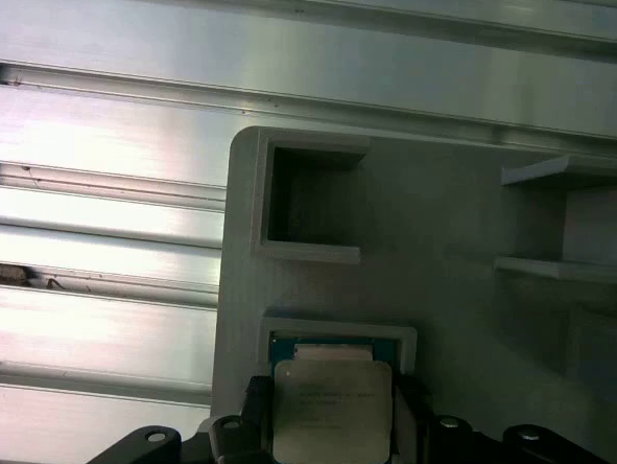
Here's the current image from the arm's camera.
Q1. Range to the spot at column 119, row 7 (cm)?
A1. It's 16.3 centimeters away.

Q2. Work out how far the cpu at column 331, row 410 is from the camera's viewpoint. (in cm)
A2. 14.8 centimeters from the camera.

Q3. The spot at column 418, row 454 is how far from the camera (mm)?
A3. Maybe 117 millimeters.

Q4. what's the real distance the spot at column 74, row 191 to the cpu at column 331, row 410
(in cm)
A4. roughly 13.2 centimeters

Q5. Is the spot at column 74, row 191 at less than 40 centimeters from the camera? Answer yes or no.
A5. yes

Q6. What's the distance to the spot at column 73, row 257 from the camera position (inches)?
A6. 6.5 inches, roughly.

